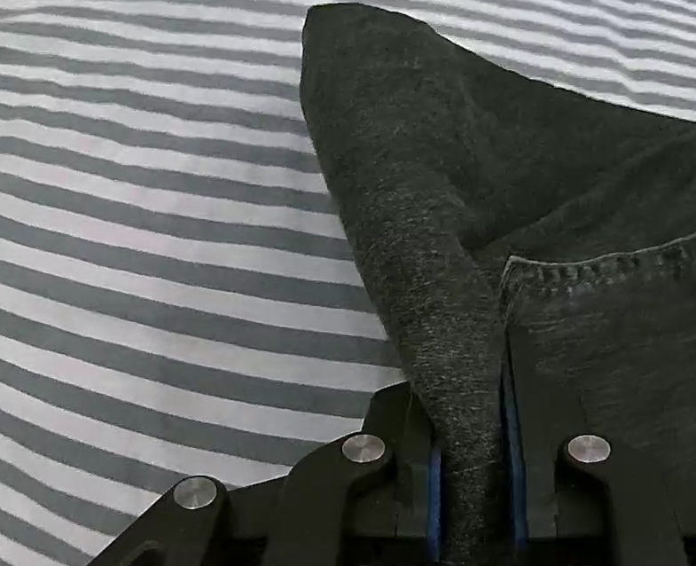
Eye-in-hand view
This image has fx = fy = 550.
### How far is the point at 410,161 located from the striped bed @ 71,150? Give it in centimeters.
Straight-line distance, the point at 410,161 to the striped bed @ 71,150: 15.1 cm.

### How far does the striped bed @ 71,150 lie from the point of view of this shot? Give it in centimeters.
Judging by eye, the striped bed @ 71,150 is 20.2 cm from the camera.

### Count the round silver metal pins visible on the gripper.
There are three round silver pins.

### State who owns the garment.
Can't tell from the photo.

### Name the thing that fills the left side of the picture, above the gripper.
Striped fabric, like a bedsheet.

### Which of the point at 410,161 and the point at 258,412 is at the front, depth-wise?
Between the point at 258,412 and the point at 410,161, the nearer to the camera turns out to be the point at 410,161.

